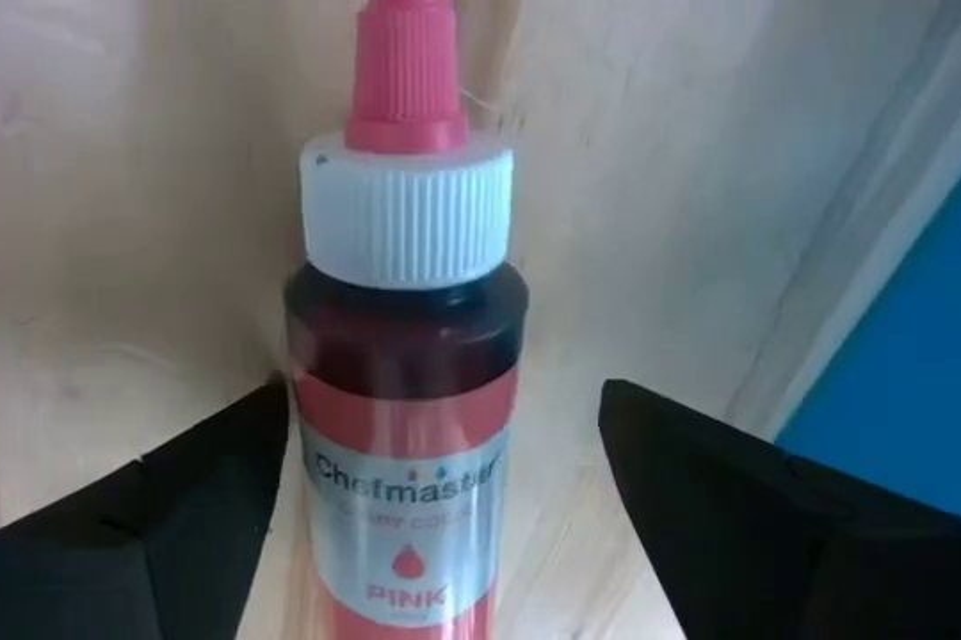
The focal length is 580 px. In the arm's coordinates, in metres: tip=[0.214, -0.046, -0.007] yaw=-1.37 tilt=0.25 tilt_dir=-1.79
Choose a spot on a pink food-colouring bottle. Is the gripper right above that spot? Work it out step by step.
Pink food-colouring bottle: pixel (401, 411)
Going straight down, the gripper lands at: (458, 414)
Error right in the image ≈ -0.017 m
Error up in the image ≈ 0.019 m
Image right, in the arm's axes = (cos(yaw), sin(yaw)) = (cos(-1.37), sin(-1.37)) = (0.199, -0.980)
Image up, in the arm's axes = (-sin(yaw), cos(yaw)) = (0.980, 0.199)
Move = error right · image right + error up · image up = -0.017 · (0.199, -0.980) + 0.019 · (0.980, 0.199) = (0.015, 0.020) m
Target = tip + move = (0.214, -0.046) + (0.015, 0.020) = (0.229, -0.026) m
Length of the move = √(0.015² + 0.020²) = 0.025 m
Lined up (within 0.02 m)? 0.025 ≥ 0.02, so no
